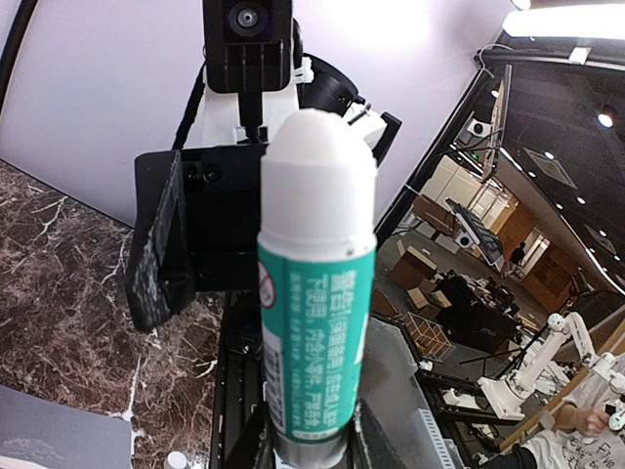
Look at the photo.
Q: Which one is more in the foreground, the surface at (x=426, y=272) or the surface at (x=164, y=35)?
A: Measured from the camera, the closer of the surface at (x=426, y=272) and the surface at (x=164, y=35) is the surface at (x=164, y=35).
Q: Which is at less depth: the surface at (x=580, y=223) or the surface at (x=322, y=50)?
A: Comparing the surface at (x=580, y=223) and the surface at (x=322, y=50), the smaller distance from the camera belongs to the surface at (x=322, y=50).
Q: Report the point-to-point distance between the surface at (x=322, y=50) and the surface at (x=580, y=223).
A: The direct distance between the surface at (x=322, y=50) and the surface at (x=580, y=223) works out to 545 cm.
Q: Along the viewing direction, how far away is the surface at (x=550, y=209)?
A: The estimated depth of the surface at (x=550, y=209) from the camera is 430 cm.
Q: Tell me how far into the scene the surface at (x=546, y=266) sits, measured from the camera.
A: In this image, the depth of the surface at (x=546, y=266) is roughly 420 cm.
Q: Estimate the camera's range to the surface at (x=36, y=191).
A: The depth of the surface at (x=36, y=191) is 55 cm.
